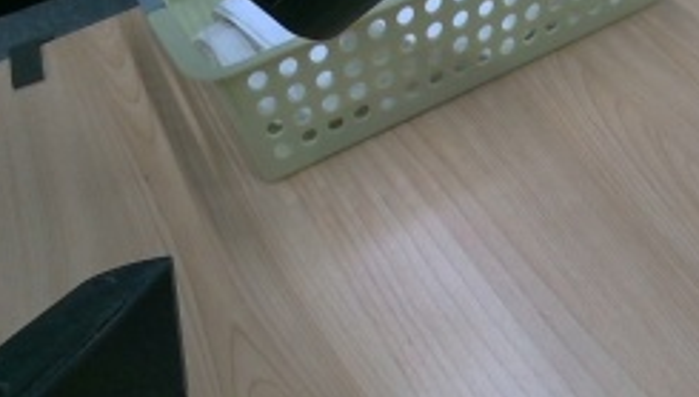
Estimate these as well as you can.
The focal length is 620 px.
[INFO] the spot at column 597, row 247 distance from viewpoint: 277 mm
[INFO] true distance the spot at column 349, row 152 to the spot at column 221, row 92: 85 mm
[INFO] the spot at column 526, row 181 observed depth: 307 mm
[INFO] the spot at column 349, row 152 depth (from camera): 340 mm
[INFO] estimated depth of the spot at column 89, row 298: 83 mm
